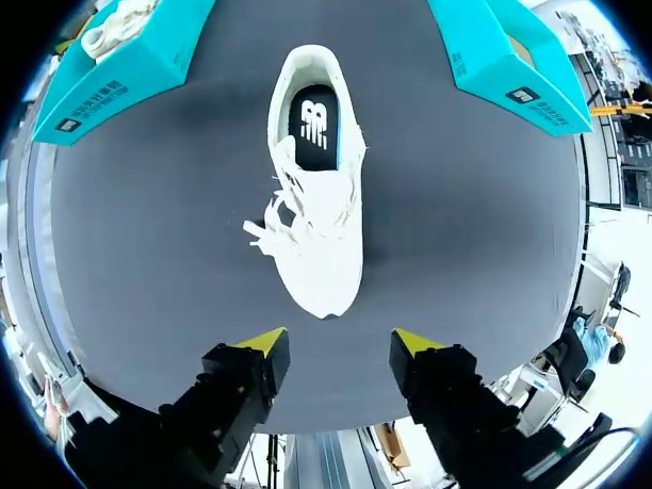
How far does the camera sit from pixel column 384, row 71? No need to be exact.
25 centimeters
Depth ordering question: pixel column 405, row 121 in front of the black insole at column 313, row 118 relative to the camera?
Nope
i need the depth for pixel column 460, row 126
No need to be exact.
27 centimeters
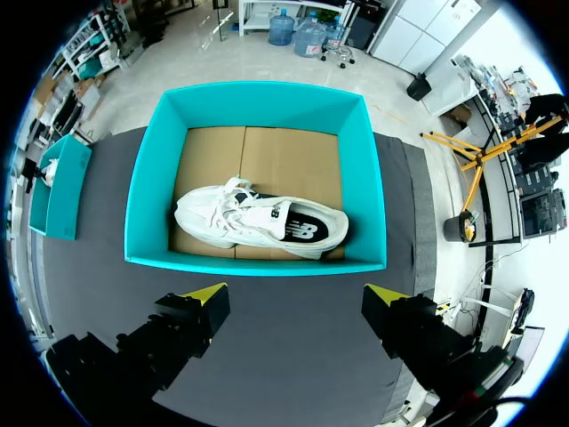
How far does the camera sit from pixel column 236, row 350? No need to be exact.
30 centimeters
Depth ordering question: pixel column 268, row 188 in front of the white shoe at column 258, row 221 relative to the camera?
Nope
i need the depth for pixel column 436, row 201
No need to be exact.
137 centimeters
